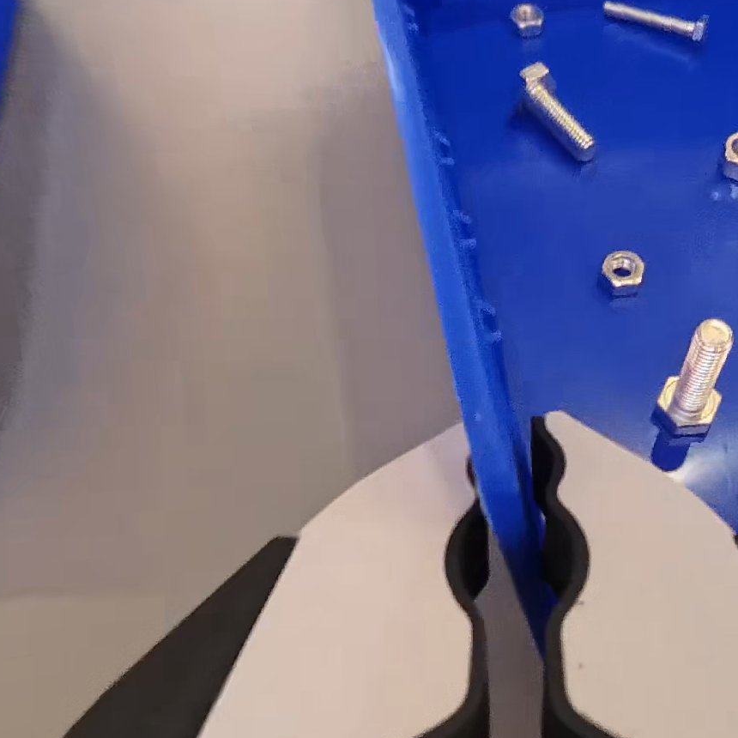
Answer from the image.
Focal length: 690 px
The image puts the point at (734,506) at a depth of 17.3cm.
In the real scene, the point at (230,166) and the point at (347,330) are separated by 9.5cm, point to point.
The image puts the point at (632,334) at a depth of 21.1cm.
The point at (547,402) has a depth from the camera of 20.4cm.
